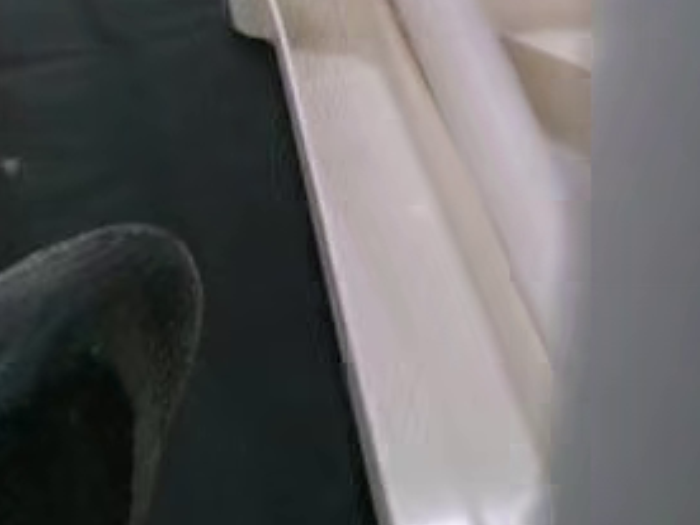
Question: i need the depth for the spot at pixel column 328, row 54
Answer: 50.0 cm

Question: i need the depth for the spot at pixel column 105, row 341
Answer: 7.9 cm

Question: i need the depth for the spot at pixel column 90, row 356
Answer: 7.7 cm

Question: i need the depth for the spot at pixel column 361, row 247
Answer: 37.3 cm

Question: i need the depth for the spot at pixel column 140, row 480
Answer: 8.4 cm

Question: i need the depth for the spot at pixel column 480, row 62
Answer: 41.3 cm

